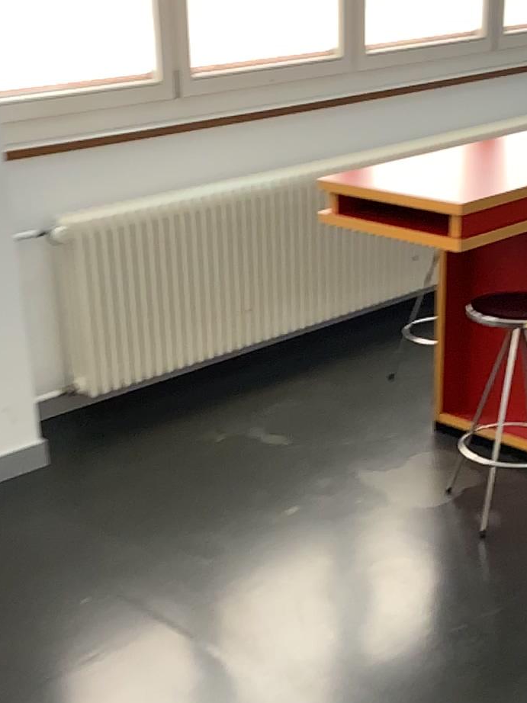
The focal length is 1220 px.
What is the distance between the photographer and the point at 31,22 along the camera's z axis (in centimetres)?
395

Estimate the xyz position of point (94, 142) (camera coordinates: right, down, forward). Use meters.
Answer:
(-0.56, -0.69, 4.07)

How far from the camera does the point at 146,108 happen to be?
4.18 metres

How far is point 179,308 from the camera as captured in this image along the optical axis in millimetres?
4274

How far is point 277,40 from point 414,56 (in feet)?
2.23

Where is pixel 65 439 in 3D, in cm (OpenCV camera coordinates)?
(-64, 29, 393)

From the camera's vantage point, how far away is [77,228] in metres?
3.93

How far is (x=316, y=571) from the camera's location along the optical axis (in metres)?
3.10

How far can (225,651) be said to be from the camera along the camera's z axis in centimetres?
276

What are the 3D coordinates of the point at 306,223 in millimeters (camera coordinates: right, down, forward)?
(157, -473, 4521)

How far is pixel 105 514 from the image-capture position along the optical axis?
11.3 ft

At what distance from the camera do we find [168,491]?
3578 mm

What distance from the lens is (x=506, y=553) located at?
10.3 feet
